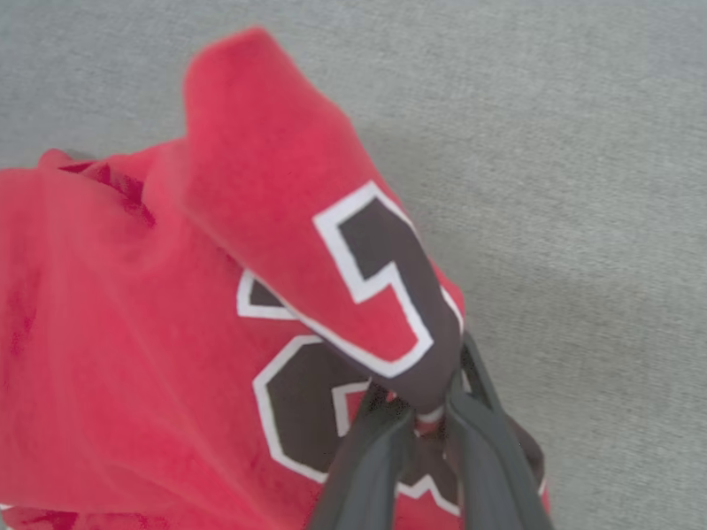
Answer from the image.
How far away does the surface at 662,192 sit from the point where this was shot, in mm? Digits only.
197

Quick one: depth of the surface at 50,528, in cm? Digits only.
18.0

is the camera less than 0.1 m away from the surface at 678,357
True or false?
False.

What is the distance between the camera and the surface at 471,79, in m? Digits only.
0.220

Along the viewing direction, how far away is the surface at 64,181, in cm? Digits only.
17.5

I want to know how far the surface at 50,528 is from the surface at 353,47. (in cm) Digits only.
24.7

